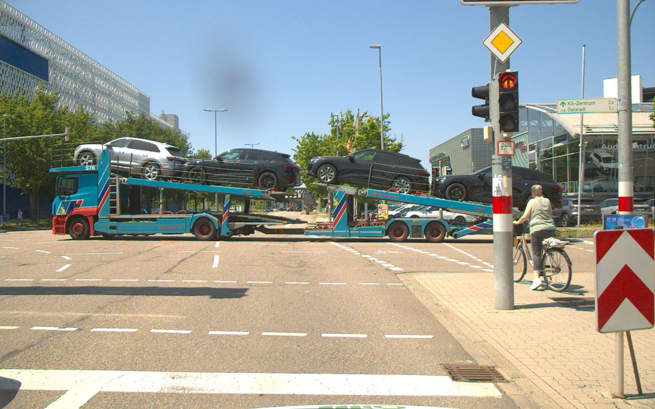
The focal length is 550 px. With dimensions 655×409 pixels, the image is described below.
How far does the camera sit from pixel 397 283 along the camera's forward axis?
10.3m

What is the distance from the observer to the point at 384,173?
2091 cm

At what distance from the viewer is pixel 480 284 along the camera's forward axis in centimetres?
996

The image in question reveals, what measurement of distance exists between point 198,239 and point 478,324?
55.7ft

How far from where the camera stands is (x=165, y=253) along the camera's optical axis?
16.2m

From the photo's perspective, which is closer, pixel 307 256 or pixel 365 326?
pixel 365 326

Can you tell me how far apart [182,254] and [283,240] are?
643 centimetres

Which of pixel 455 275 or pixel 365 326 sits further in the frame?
pixel 455 275

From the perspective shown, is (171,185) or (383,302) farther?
(171,185)

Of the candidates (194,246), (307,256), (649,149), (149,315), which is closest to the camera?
(149,315)

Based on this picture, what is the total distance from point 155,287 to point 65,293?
1.41 meters

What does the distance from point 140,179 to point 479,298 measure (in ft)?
55.3

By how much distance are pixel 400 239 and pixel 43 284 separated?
582 inches

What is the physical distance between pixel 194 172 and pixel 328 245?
6.89 meters

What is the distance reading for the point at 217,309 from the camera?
7.72 m

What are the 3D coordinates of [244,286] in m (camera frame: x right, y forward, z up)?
(-1.58, 9.81, -1.45)

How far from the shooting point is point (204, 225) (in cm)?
2169

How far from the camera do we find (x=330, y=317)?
730cm

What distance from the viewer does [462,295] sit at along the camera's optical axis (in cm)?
888

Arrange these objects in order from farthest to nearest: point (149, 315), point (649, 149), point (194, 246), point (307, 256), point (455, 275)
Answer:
point (649, 149) > point (194, 246) > point (307, 256) > point (455, 275) > point (149, 315)

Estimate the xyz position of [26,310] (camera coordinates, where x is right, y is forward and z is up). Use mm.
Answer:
(-4199, 7551, -1431)

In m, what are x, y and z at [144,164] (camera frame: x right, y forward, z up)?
(-7.69, 22.43, 1.43)

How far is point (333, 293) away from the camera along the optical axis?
9.16 m
